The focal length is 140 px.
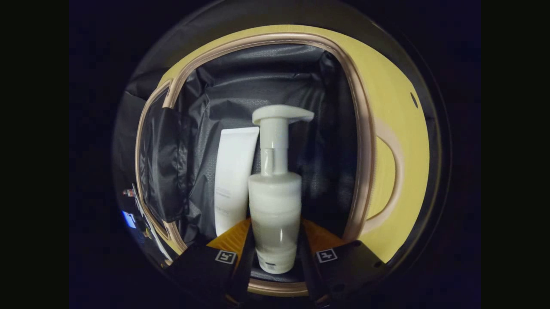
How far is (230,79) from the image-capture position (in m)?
0.16

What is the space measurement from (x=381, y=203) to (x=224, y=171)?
0.26 m

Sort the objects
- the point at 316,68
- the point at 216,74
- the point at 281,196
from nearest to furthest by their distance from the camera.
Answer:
the point at 281,196, the point at 316,68, the point at 216,74

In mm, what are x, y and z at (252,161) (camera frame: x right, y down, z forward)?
(-25, 5, 135)

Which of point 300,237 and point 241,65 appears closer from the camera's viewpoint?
point 300,237

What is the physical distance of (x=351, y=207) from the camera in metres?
0.09

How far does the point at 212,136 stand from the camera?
162mm

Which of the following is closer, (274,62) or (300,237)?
(300,237)

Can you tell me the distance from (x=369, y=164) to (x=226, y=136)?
146 millimetres

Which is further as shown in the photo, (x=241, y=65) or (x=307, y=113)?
(x=241, y=65)

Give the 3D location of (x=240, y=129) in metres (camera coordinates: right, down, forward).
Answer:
(-0.041, -0.035, 0.146)

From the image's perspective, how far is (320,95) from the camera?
0.14 metres

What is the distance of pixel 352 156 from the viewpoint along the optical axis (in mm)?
94

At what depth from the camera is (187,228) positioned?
5.89 inches

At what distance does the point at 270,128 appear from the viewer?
10.0 cm

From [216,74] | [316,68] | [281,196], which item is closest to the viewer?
[281,196]

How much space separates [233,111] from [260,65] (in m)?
0.08

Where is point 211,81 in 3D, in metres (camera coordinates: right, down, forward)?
(-0.103, -0.135, 0.162)

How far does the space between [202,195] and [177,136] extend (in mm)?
99

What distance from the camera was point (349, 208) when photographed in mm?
91

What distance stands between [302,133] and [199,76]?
183mm

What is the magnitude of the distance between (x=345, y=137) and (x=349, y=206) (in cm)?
6.4

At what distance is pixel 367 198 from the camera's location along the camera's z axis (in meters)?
0.08
